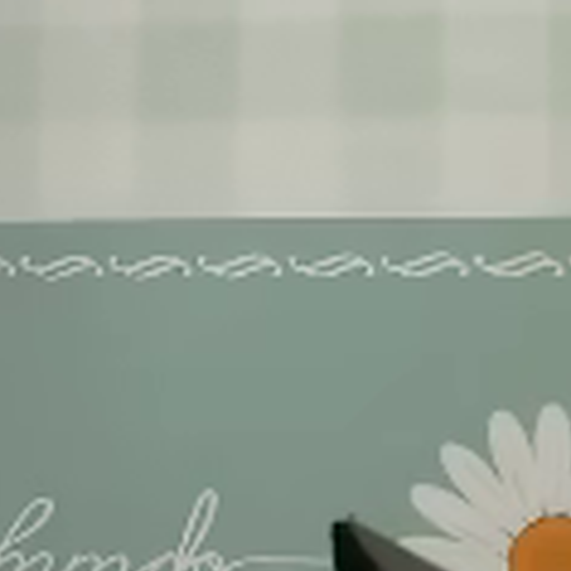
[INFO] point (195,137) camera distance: 45 cm
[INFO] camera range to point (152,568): 43 cm
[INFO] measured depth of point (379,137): 46 cm
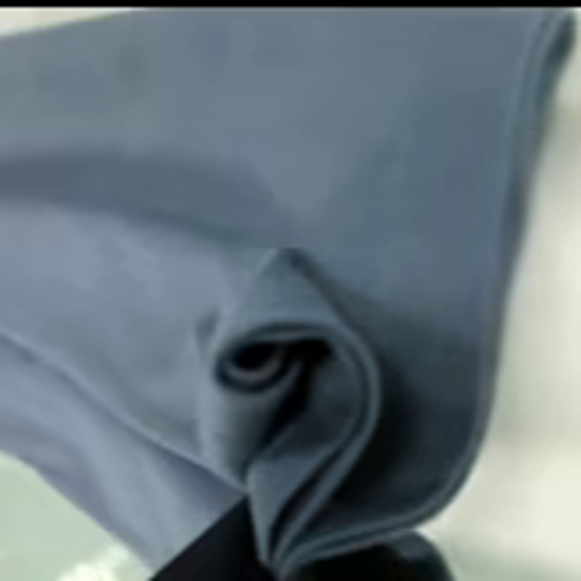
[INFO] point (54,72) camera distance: 25 cm
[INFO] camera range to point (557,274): 20 cm
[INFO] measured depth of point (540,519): 23 cm
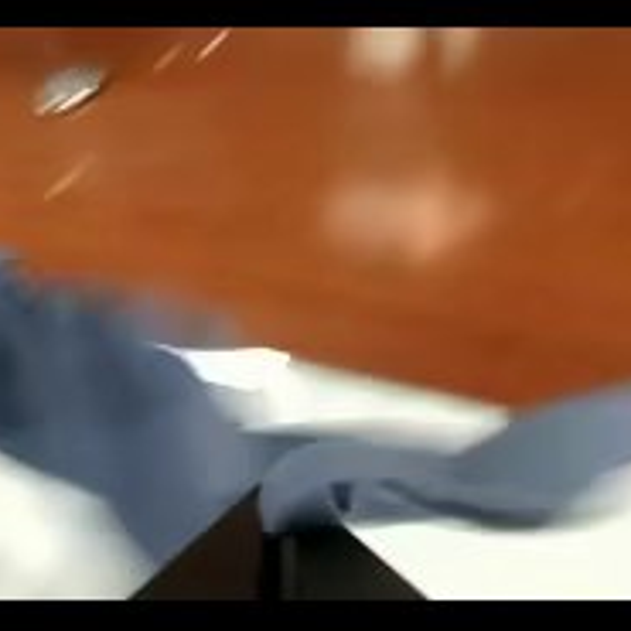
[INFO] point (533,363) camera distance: 75 cm
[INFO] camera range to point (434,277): 83 cm
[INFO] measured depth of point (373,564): 15 cm
